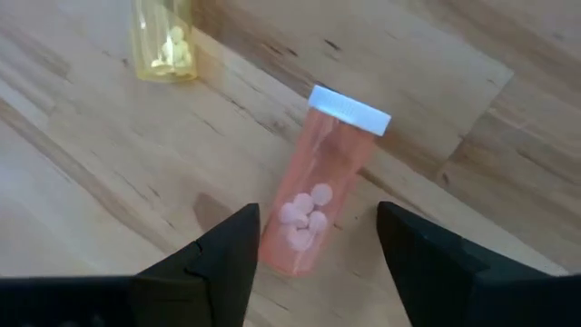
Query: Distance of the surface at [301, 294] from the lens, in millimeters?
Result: 116 millimeters
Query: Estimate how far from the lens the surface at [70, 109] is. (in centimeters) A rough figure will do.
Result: 14 centimeters
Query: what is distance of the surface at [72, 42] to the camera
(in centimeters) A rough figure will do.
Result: 13 centimeters
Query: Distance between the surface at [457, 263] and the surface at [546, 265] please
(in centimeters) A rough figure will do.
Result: 6 centimeters
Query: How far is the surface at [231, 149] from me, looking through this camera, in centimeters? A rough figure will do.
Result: 12 centimeters
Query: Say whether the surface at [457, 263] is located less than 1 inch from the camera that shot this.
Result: no
